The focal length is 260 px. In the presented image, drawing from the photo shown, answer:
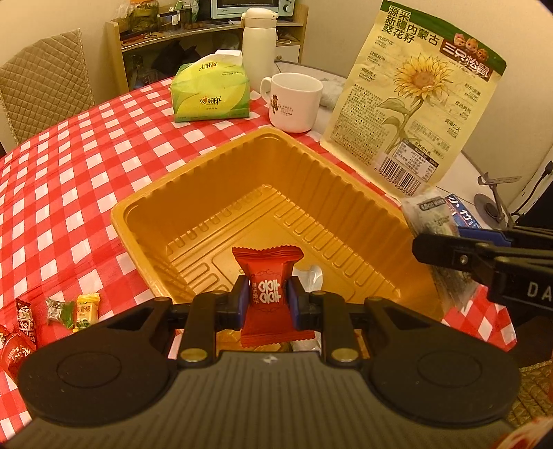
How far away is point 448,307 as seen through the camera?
0.429 ft

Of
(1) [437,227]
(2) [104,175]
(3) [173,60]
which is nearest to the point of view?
(1) [437,227]

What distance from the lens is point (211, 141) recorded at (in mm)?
385

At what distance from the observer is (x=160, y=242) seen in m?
0.253

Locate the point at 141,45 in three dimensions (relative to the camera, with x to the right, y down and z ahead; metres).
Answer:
(-0.473, -0.640, 0.705)

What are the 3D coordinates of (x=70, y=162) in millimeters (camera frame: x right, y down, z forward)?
(-345, -97, 340)

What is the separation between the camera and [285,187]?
0.317m

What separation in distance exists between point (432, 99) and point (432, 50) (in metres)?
0.072

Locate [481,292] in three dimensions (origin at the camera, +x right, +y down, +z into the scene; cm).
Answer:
(28.2, 9.8, 24.7)

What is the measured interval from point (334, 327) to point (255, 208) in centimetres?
23.8

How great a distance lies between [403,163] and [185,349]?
0.342 metres

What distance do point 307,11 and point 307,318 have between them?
139.6cm

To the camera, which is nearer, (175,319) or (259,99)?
(175,319)

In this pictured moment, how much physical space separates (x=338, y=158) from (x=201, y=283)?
0.898ft

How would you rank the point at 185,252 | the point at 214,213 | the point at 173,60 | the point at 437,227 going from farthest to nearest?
the point at 173,60 > the point at 214,213 > the point at 185,252 > the point at 437,227

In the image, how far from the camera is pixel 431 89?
25.4 cm

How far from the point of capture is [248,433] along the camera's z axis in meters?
0.036

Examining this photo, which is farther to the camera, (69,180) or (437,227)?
(69,180)

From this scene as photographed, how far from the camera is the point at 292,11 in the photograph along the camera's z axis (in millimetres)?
999

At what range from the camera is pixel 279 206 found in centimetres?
31.2

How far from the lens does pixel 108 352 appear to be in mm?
53

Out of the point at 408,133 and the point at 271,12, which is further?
the point at 271,12

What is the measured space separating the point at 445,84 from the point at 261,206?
0.291 meters
